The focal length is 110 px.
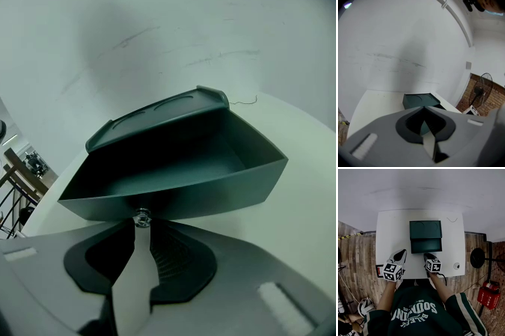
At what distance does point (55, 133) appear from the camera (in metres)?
0.432

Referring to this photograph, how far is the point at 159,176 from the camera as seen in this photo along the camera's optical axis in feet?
0.642

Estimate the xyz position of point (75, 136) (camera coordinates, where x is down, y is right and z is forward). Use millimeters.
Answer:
(-168, -476, 453)

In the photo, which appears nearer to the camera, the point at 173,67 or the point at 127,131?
the point at 127,131

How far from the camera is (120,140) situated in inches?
6.55

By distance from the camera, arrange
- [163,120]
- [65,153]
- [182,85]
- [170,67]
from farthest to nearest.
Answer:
1. [65,153]
2. [182,85]
3. [170,67]
4. [163,120]

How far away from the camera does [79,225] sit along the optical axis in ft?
0.522

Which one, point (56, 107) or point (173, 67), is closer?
point (173, 67)

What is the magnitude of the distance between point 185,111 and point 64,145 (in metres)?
0.715

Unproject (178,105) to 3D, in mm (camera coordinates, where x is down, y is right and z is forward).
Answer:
(-109, 22, 188)

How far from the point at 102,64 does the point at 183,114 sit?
0.385m

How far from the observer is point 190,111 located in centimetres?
15.0

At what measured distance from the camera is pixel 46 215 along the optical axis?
0.607 ft

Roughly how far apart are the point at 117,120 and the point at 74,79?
1.043ft

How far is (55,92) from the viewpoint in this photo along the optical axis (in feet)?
0.943

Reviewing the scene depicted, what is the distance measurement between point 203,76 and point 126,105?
0.954 ft

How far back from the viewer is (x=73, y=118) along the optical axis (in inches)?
15.27

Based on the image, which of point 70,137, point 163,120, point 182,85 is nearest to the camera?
point 163,120

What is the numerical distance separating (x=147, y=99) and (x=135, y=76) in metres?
0.090

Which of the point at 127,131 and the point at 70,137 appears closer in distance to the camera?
the point at 127,131

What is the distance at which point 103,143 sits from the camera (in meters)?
0.171

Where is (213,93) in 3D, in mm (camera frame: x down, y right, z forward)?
(-116, 77, 161)
